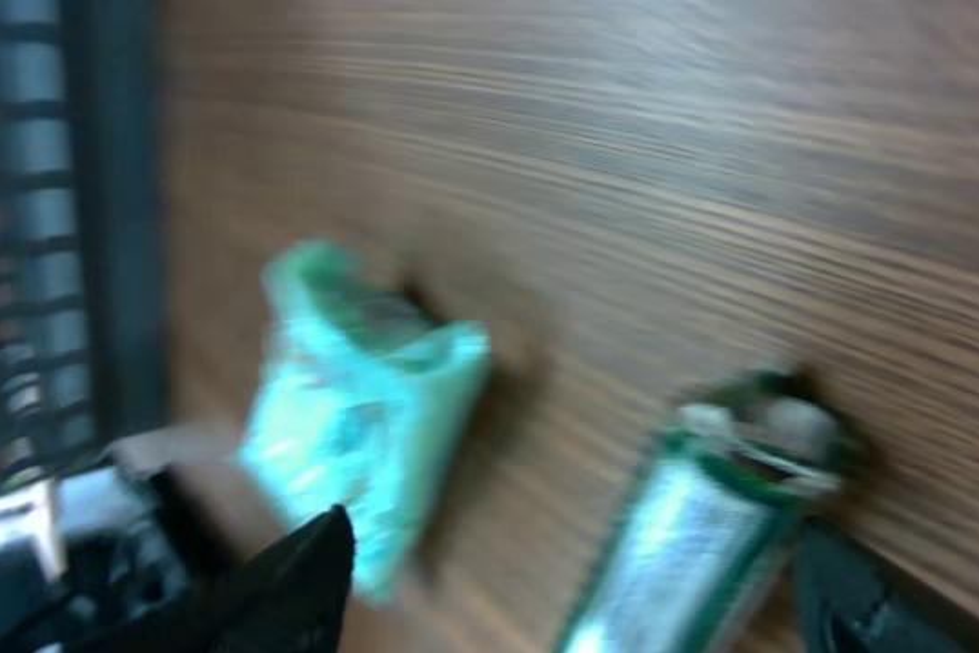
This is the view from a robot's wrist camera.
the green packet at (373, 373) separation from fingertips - 85 millimetres
